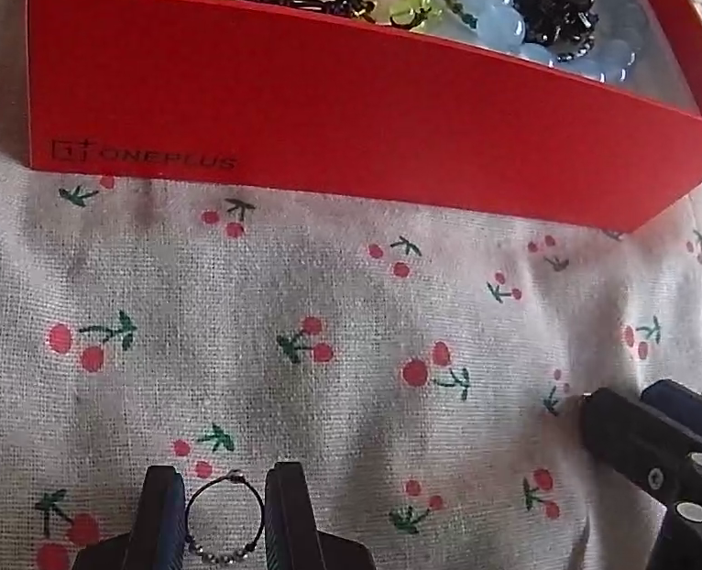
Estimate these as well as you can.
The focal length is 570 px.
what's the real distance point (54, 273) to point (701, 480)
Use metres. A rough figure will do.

0.14

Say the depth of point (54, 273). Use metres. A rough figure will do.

0.13

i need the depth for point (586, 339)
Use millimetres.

185

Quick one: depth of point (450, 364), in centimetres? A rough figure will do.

16

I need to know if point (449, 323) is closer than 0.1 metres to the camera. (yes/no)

no

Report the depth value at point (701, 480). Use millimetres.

124

